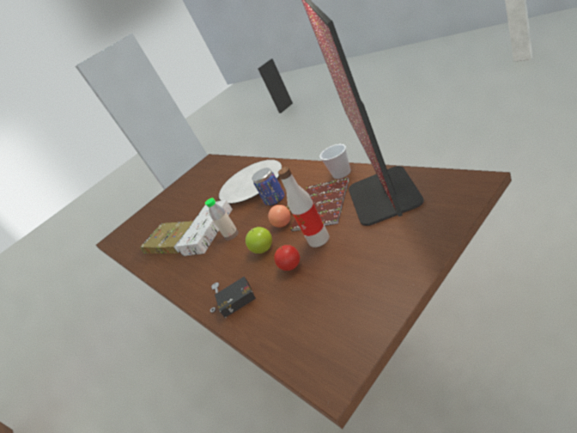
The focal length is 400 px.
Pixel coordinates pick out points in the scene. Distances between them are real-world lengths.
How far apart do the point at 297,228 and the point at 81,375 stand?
1703 mm

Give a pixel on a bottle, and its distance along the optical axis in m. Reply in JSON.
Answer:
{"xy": [303, 210], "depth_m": 1.006}

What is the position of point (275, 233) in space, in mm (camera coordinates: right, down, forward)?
(-40, 50, 1209)

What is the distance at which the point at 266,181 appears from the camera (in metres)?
1.29

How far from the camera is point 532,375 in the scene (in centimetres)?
121.0

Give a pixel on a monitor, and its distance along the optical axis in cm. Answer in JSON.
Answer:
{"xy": [369, 187], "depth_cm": 116.4}

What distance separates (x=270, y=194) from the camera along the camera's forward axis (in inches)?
51.85

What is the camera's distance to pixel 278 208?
1185 millimetres

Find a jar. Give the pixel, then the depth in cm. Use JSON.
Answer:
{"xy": [268, 186], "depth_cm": 130.2}

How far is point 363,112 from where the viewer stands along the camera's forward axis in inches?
26.50

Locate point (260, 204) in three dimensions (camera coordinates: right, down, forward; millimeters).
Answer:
(-97, -44, 1393)

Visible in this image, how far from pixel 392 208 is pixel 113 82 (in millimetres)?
2073

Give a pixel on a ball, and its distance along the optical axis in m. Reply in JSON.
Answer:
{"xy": [279, 216], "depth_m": 1.175}

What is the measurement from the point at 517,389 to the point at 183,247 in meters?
1.10

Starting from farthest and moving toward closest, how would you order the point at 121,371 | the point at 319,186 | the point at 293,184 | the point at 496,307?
the point at 121,371 > the point at 496,307 > the point at 319,186 > the point at 293,184

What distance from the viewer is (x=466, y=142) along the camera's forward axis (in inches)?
90.23

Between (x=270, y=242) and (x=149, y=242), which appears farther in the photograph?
(x=149, y=242)

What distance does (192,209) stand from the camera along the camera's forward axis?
1.61 meters

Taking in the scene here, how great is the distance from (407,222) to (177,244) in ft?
2.55

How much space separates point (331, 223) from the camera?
3.676 feet

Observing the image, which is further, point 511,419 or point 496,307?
point 496,307
